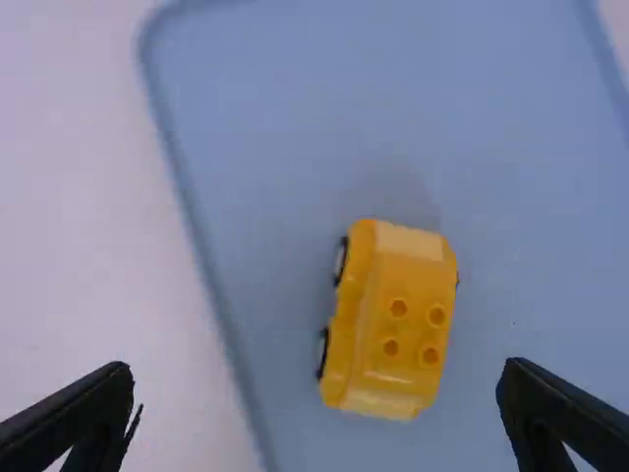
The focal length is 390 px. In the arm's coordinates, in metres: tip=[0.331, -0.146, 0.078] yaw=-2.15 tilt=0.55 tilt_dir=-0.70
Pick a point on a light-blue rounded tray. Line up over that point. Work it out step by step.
Light-blue rounded tray: pixel (464, 118)
Spot straight below the gripper: (303, 323)
Gap right in the image ≈ 0.096 m
Gap up in the image ≈ 0.119 m
Image right, in the arm's axes = (cos(yaw), sin(yaw)) = (cos(-2.15), sin(-2.15)) = (-0.547, -0.837)
Image up, in the arm's axes = (-sin(yaw), cos(yaw)) = (0.837, -0.547)
Move = gap right × image right + gap up × image up = 0.096 × (-0.547, -0.837) + 0.119 × (0.837, -0.547) = (0.047, -0.145) m
Goal = tip + move = (0.331, -0.146) + (0.047, -0.145) = (0.378, -0.291) m
Length of the move = √(0.047² + (-0.145)²) = 0.152 m
Lined up already (within 0.02 m)? 0.152 ≥ 0.02, so no
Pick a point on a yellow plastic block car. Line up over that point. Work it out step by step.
Yellow plastic block car: pixel (396, 275)
Spot straight below the gripper: (303, 323)
Gap right in the image ≈ 0.040 m
Gap up in the image ≈ 0.026 m
Image right, in the arm's axes = (cos(yaw), sin(yaw)) = (cos(-2.15), sin(-2.15)) = (-0.547, -0.837)
Image up, in the arm's axes = (-sin(yaw), cos(yaw)) = (0.837, -0.547)
Move = gap right × image right + gap up × image up = 0.040 × (-0.547, -0.837) + 0.026 × (0.837, -0.547) = (0.000, -0.048) m
Goal = tip + move = (0.331, -0.146) + (0.000, -0.048) = (0.331, -0.194) m
Length of the move = √(0.000² + (-0.048)²) = 0.048 m
Lined up already (within 0.02 m)? 0.048 ≥ 0.02, so no
